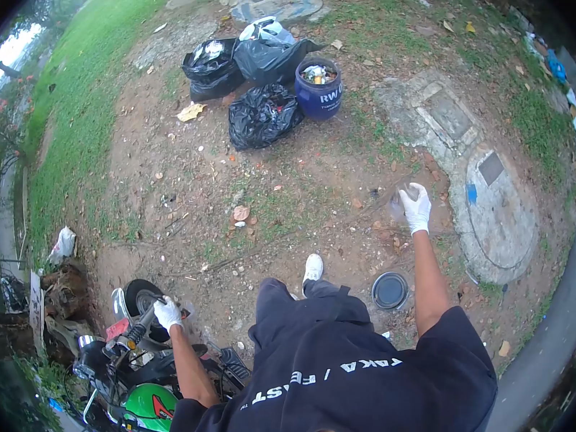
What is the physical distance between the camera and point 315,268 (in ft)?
4.648

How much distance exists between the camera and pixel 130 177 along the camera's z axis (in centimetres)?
183.4

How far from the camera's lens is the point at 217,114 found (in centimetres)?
182.5

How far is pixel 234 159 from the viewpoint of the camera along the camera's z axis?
1.708m

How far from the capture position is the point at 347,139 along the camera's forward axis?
62.98 inches

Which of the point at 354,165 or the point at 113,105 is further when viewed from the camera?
the point at 113,105

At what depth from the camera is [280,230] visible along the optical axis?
1538 millimetres

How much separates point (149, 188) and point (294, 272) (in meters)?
1.512

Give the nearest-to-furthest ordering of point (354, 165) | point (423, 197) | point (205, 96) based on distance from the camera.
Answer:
point (423, 197) < point (354, 165) < point (205, 96)

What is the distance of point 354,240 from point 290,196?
0.549m

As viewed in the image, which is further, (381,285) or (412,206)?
(381,285)

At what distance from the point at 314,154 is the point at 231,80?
102.5 centimetres

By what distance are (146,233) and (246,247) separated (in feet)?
3.290

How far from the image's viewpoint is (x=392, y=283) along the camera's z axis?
4.626ft

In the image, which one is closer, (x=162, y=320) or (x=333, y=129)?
(x=162, y=320)

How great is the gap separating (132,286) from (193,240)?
0.621 meters

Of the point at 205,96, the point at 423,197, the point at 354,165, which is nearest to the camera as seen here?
the point at 423,197

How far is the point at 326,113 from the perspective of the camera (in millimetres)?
1476

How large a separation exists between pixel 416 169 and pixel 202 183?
1.711 m

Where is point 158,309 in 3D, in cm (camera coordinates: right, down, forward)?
(-42.2, 30.3, 58.3)

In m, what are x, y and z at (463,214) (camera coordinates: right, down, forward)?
(1.371, -0.026, 1.325)

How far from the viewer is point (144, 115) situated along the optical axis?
6.461ft

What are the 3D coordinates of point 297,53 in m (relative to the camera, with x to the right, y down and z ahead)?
(0.068, -1.100, 1.198)
